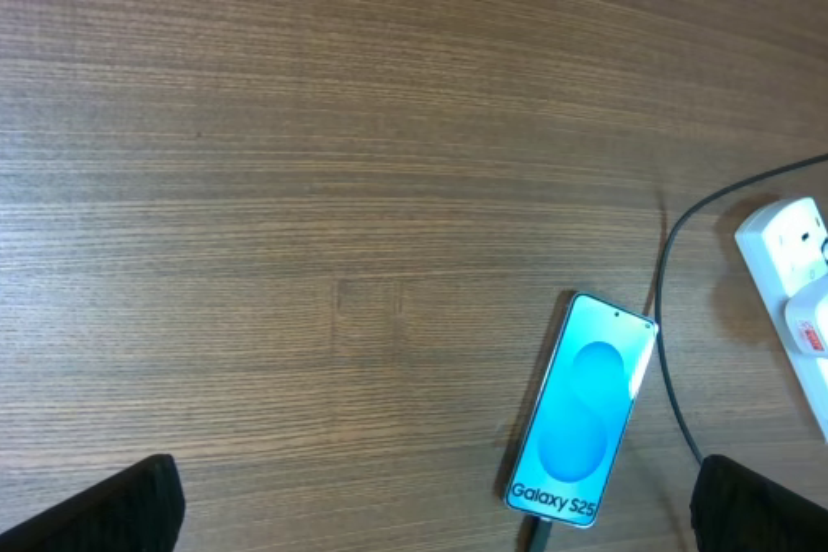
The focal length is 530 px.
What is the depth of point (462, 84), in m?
0.323
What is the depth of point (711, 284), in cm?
38.9
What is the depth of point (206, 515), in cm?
28.7
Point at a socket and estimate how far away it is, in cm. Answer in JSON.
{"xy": [786, 244], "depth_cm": 37.4}
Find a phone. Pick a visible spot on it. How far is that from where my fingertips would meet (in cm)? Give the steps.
Where the fingertips would meet: at (438, 483), depth ≈ 9.5 cm
Phone: at (608, 335), depth ≈ 35.1 cm
Forward = object depth - fingertip depth = 35.1 - 9.5 = 25.6 cm
Right of the fingertips ≈ 11.0 cm
Down from the fingertips ≈ -0.8 cm
Straight-line distance = √(forward² + right² + down²) = √(25.6² + 11.0² + (-0.8)²) = 27.9 cm
